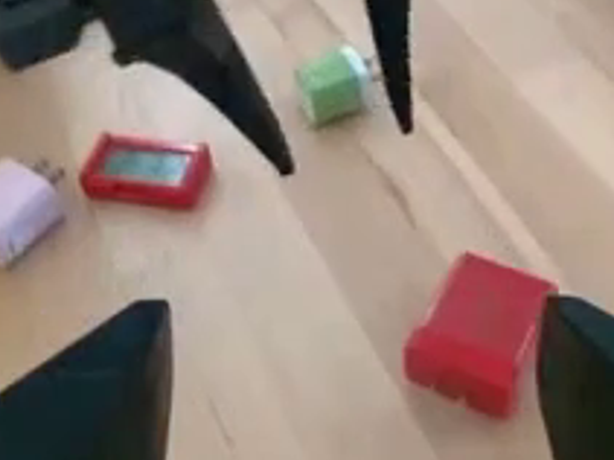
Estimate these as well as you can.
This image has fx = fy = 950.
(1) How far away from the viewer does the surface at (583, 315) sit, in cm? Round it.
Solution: 10 centimeters.
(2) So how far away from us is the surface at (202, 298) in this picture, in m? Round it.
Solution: 0.45 meters.
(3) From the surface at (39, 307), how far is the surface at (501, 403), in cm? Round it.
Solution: 22 centimeters.
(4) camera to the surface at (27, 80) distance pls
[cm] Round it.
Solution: 57 centimeters.
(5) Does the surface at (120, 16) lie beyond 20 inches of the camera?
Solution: No.
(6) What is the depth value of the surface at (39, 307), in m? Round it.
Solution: 0.46 meters.
